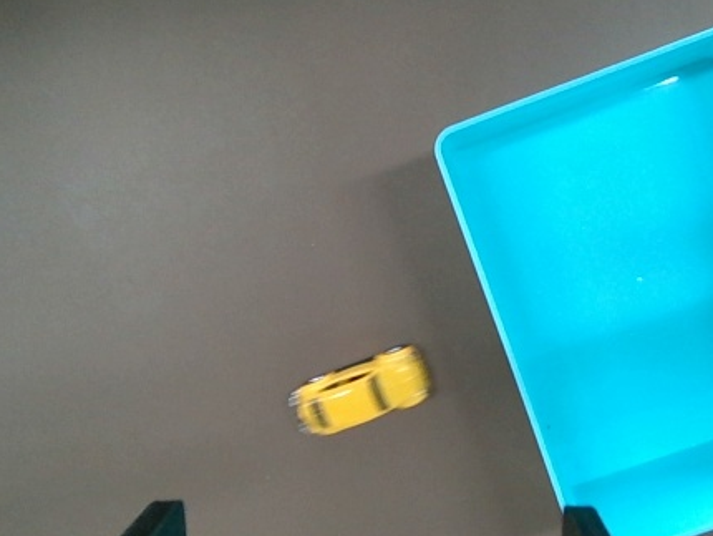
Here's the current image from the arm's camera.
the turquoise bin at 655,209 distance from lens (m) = 0.508
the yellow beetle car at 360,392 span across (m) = 0.046
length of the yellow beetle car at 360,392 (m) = 0.109
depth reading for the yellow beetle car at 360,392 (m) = 0.493
